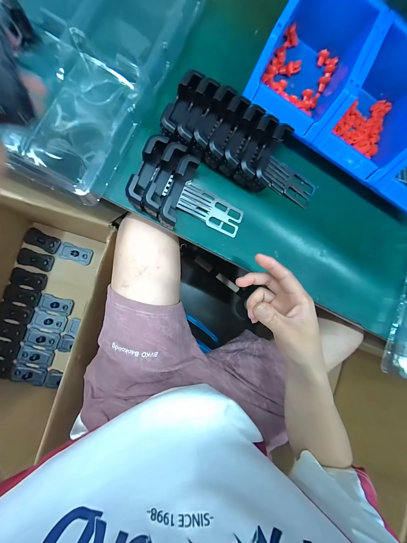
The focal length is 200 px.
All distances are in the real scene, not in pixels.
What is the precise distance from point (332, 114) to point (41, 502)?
512 millimetres

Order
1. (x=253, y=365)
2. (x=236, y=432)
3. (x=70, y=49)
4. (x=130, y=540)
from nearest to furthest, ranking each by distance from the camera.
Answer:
(x=130, y=540) < (x=70, y=49) < (x=236, y=432) < (x=253, y=365)

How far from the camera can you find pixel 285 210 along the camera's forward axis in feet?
1.073

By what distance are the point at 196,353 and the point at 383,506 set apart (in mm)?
793

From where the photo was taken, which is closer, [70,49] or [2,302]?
[70,49]

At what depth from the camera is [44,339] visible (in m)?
0.723

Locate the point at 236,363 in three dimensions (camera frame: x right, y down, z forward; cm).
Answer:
(7.9, 22.0, 48.6)

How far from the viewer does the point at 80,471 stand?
19.2 centimetres

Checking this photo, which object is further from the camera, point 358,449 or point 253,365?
point 358,449

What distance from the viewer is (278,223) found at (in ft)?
1.068

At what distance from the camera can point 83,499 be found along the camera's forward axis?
182 mm

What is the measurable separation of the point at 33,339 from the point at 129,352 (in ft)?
1.997

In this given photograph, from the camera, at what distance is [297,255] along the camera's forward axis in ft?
1.098

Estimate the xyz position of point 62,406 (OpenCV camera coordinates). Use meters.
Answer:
(-0.285, 0.273, 0.411)

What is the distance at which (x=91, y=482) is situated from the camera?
7.60 inches

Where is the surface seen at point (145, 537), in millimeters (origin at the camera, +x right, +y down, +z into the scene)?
(-54, 246, 188)

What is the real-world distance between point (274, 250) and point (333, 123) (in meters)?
0.187

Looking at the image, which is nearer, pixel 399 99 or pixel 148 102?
pixel 148 102

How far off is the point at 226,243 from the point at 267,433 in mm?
387

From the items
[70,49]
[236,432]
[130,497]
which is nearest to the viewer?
[130,497]

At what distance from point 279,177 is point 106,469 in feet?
1.399

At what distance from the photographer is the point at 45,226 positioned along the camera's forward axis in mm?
725

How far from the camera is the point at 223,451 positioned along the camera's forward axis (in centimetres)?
29.7
